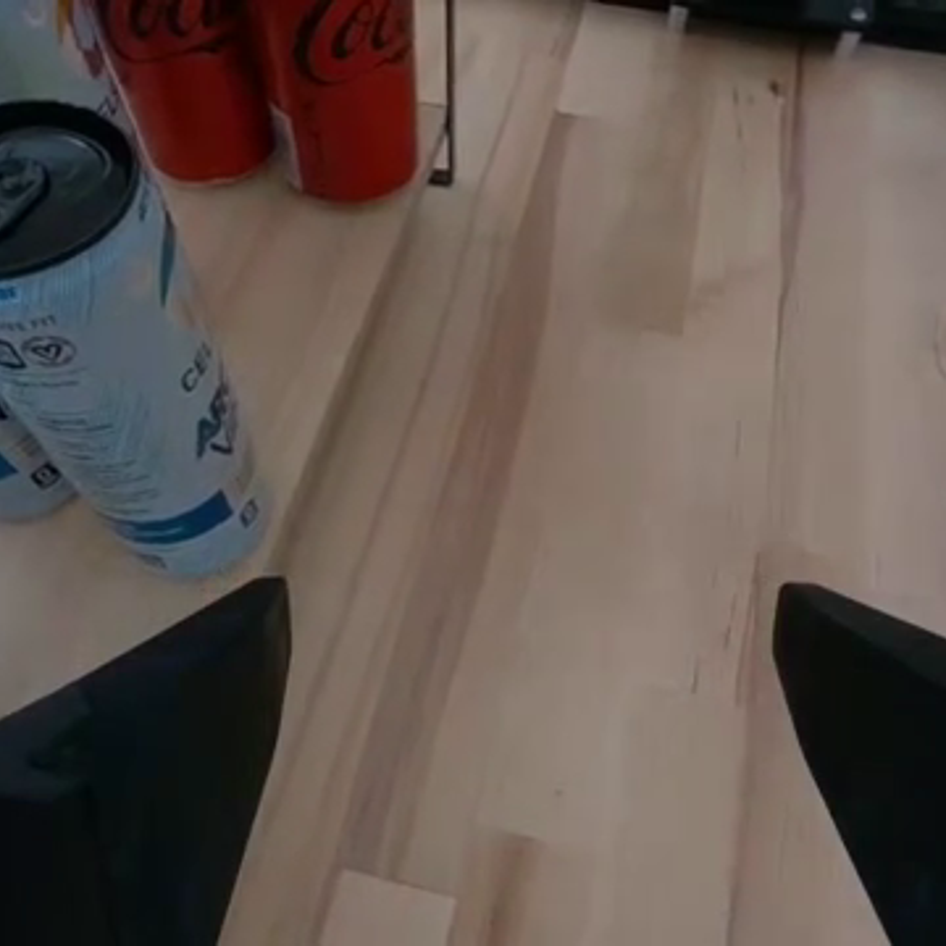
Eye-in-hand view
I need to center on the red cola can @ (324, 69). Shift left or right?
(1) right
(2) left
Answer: 2
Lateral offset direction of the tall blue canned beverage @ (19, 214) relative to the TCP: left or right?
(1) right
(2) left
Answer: 2
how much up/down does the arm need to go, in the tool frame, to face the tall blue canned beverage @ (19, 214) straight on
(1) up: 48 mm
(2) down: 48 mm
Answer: 1
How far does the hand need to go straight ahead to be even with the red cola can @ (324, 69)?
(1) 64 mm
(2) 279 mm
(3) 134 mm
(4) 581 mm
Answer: 2
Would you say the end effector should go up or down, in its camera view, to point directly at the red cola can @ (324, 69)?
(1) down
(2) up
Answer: 2
